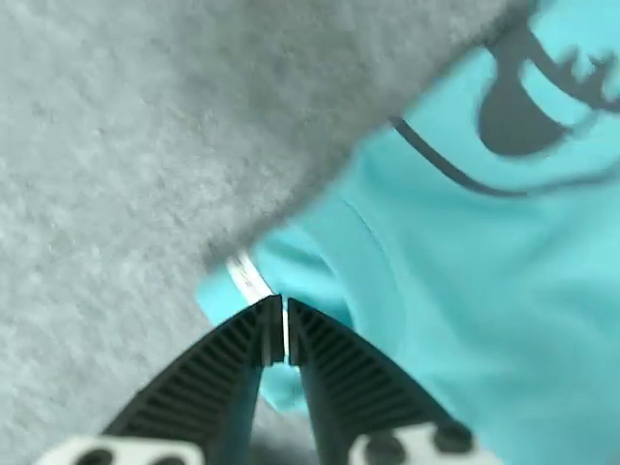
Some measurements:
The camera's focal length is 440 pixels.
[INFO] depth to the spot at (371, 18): 17 cm.
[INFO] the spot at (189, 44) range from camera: 17 cm.
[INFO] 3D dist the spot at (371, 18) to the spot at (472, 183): 7 cm.
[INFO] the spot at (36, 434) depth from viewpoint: 23 cm.
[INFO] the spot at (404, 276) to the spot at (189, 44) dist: 13 cm.
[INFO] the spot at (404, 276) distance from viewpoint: 18 cm.
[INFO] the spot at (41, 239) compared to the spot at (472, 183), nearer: The spot at (472, 183).
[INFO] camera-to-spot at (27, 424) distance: 23 cm.
